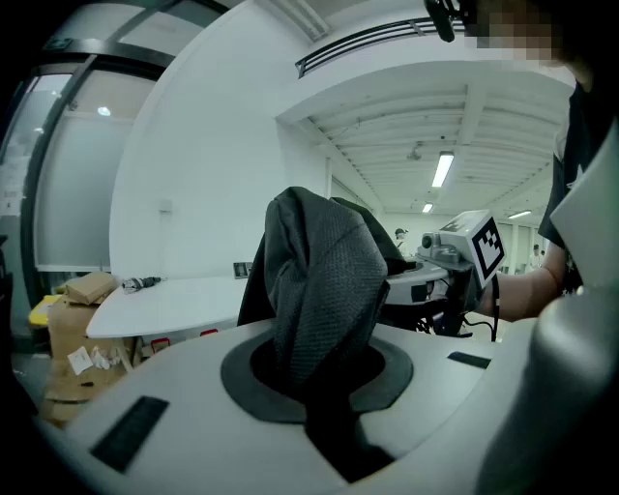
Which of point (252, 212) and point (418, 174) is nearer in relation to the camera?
point (252, 212)

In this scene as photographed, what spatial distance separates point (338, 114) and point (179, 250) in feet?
7.129

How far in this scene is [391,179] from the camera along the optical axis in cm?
308.0

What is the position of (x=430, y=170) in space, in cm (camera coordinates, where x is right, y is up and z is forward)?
(239.7, 152.6, 223.1)

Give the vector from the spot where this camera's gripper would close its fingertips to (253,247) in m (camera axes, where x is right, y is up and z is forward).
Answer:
(-0.540, 0.051, 1.201)

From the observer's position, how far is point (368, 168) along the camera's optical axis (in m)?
2.766

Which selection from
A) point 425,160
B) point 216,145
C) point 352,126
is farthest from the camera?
point 425,160

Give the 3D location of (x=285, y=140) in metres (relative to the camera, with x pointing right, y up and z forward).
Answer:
(-0.290, 1.235, 1.464)

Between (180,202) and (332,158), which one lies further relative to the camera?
(332,158)

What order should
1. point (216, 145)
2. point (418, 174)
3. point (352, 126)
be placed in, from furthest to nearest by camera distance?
1. point (418, 174)
2. point (352, 126)
3. point (216, 145)

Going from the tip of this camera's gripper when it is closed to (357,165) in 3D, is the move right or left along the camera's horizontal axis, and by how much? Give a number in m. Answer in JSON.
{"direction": "right", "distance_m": 0.955}

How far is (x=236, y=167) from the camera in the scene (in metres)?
1.076

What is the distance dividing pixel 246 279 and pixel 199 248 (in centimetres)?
42.1

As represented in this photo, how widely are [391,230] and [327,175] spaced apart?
4261mm

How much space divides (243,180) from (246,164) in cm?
15.3

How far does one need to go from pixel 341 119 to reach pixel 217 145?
1533 mm

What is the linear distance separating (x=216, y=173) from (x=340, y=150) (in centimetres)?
211.5

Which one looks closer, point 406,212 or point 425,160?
point 425,160

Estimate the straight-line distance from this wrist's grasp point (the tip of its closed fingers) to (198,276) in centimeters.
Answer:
116.7

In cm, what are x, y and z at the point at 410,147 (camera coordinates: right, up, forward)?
(155.4, 155.3, 175.1)

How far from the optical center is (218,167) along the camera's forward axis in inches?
37.49

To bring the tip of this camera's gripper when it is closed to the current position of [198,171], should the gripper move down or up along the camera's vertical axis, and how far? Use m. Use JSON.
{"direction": "up", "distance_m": 0.602}

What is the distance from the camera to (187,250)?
2.776 feet

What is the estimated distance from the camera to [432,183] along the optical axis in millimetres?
2172

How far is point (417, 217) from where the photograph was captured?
467.0 centimetres

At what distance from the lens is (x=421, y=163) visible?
2115 millimetres

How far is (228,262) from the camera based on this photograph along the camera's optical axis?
1.108 metres
